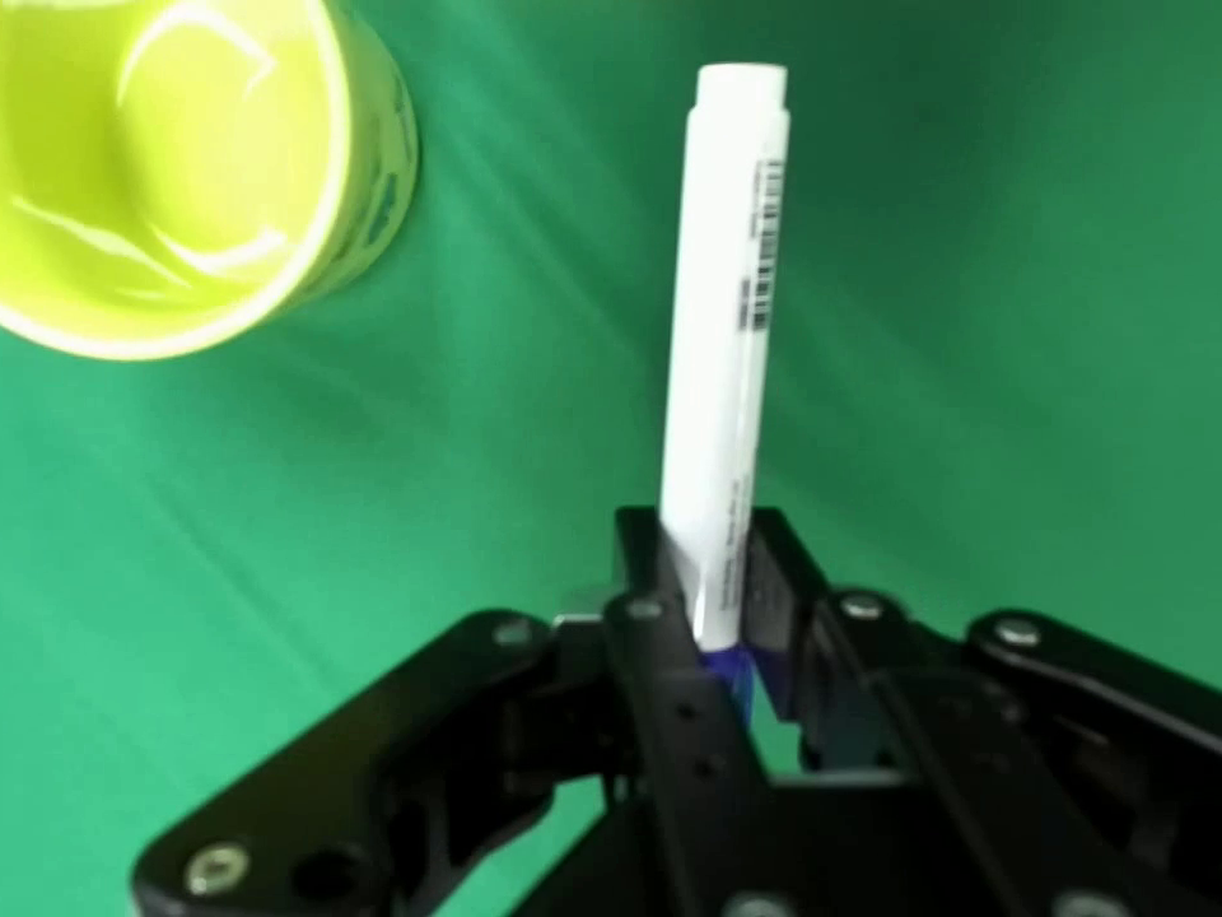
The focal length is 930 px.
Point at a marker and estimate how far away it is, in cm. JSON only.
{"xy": [738, 129], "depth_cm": 13.6}
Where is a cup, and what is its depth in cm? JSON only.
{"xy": [139, 157], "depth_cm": 24.4}
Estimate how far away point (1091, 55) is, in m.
0.242
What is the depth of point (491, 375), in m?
0.266
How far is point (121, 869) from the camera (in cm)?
31.2
